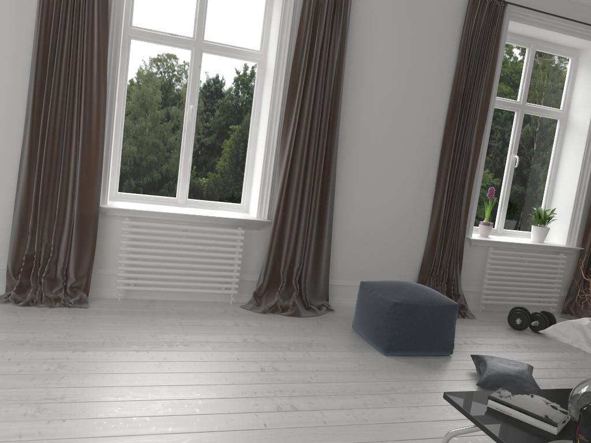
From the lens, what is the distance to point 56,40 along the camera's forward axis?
3.32m

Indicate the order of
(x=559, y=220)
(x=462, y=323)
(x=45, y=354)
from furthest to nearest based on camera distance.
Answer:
(x=559, y=220) > (x=462, y=323) > (x=45, y=354)

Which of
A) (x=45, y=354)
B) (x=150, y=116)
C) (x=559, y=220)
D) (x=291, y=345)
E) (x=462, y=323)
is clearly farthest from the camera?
(x=559, y=220)

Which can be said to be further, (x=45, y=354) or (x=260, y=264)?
(x=260, y=264)

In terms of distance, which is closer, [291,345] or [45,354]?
[45,354]

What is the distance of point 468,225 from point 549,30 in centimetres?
191

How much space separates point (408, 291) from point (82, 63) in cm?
264

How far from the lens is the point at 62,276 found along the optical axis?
3496 mm

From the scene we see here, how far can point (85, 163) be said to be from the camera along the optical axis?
345 cm

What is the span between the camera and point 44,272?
11.4ft

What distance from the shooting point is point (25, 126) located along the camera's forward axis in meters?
3.39

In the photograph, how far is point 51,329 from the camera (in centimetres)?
304

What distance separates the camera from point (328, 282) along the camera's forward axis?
4.20 metres

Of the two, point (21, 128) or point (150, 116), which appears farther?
point (150, 116)

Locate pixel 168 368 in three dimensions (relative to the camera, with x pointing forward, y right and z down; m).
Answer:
(2.71, -0.67, 0.78)

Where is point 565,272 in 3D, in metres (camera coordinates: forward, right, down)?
(5.07, 2.68, 0.51)

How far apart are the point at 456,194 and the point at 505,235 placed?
1088 mm

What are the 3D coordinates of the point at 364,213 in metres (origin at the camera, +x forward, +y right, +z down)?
(4.30, 0.58, -0.07)

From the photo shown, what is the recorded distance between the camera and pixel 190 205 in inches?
164

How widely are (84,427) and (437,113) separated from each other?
355 centimetres

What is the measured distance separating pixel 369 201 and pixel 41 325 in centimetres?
259

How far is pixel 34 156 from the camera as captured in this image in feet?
11.1

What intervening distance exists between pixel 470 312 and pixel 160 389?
9.85ft
